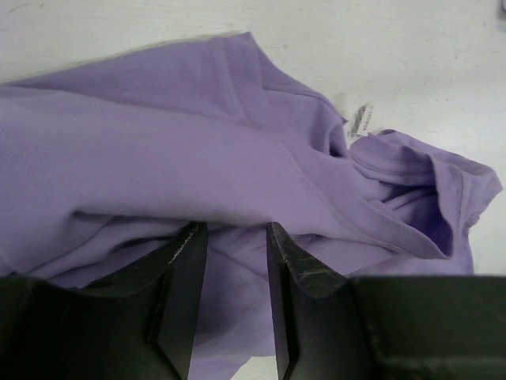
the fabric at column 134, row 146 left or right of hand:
left
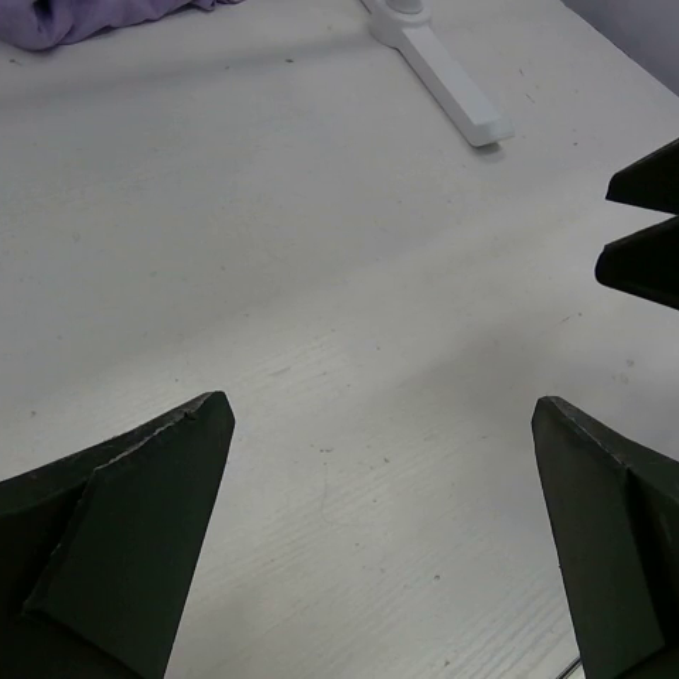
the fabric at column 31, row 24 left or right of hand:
left
